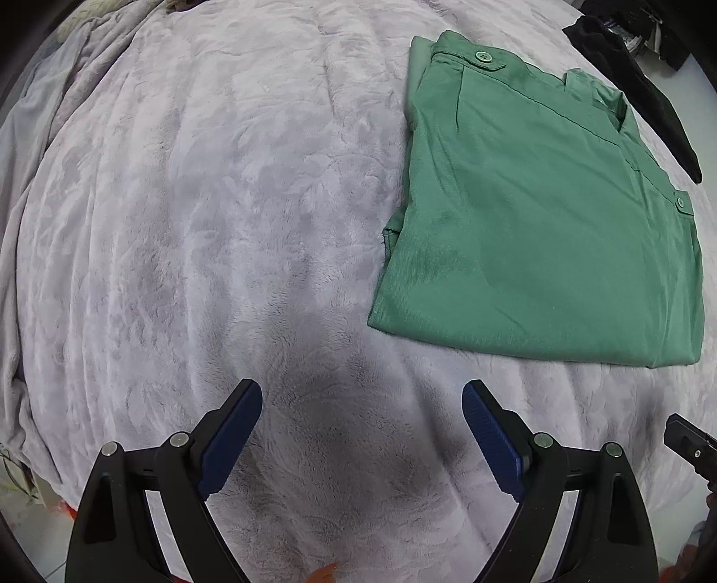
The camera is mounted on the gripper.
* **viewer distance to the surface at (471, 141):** 24.9 cm
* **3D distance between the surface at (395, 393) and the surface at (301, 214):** 19.3 cm
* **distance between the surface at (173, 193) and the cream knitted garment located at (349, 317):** Cream knitted garment not visible
